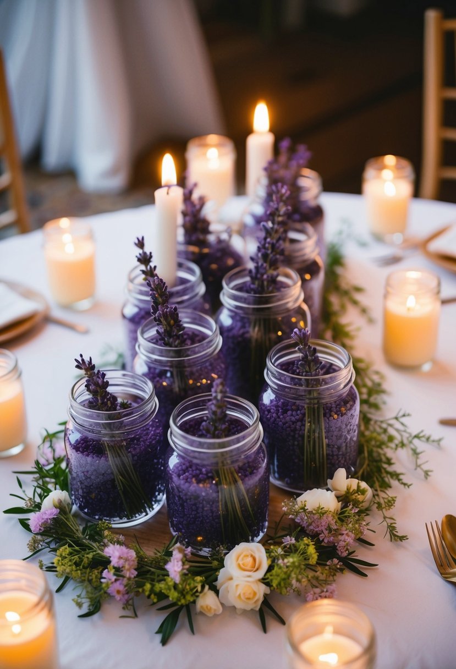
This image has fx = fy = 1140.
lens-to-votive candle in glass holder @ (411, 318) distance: 110.1 centimeters
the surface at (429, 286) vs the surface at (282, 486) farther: The surface at (429, 286)
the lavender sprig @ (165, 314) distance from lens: 90.5 centimeters
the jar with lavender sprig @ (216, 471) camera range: 84.5 centimeters
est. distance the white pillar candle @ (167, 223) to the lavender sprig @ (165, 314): 14.1 centimeters
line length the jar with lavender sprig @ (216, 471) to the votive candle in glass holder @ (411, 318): 33.6 centimeters
